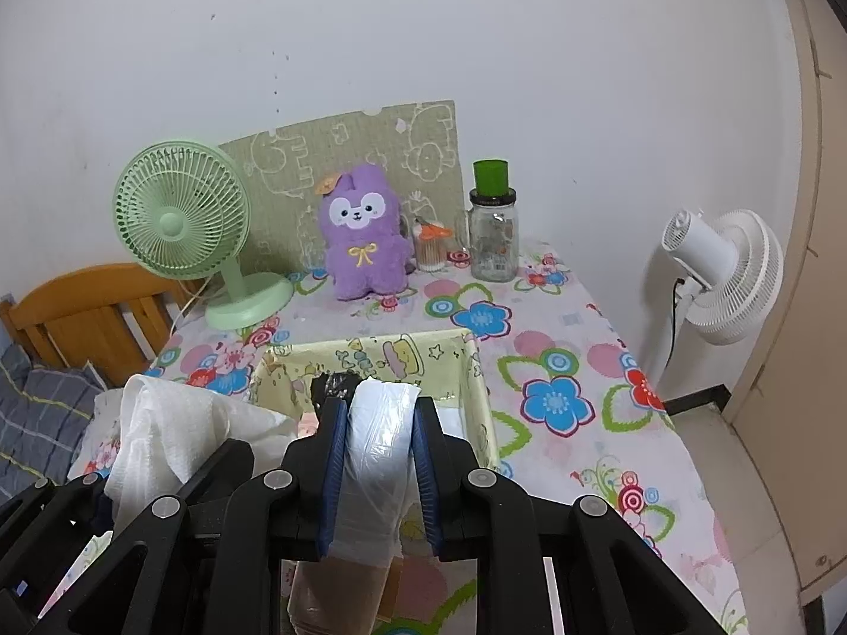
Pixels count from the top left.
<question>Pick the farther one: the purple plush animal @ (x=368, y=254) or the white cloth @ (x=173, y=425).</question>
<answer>The purple plush animal</answer>
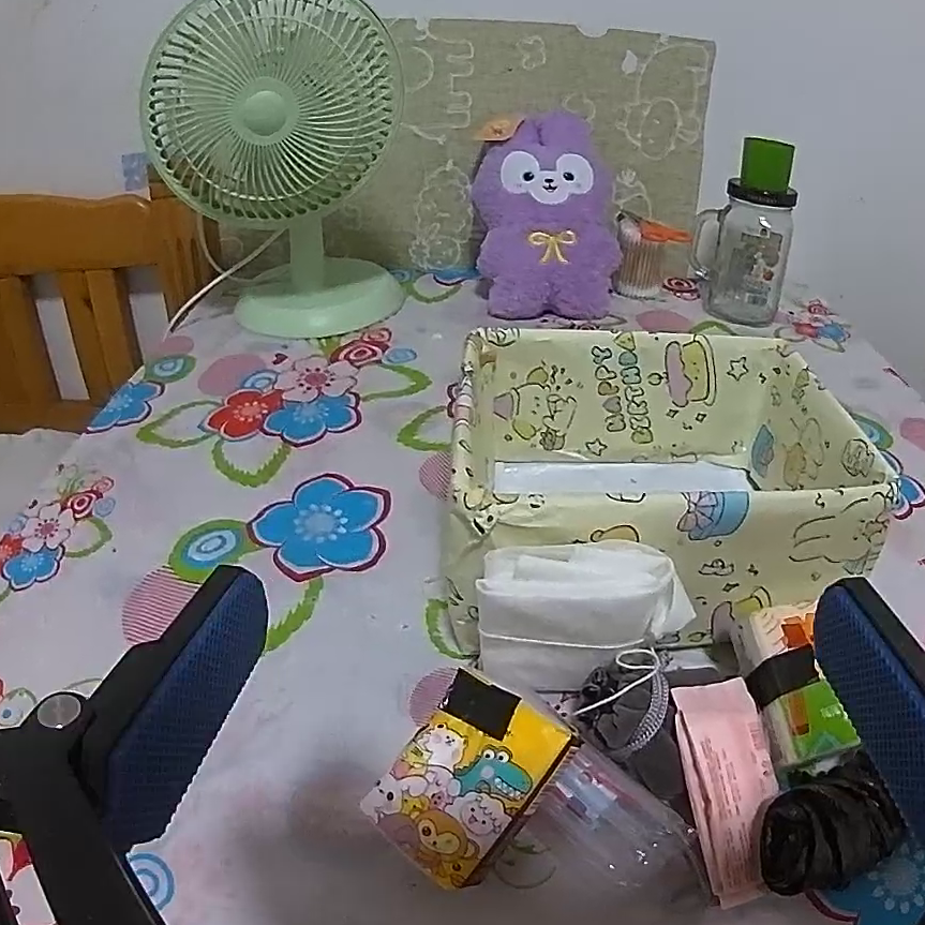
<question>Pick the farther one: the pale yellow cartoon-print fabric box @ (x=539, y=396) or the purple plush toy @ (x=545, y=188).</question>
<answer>The purple plush toy</answer>
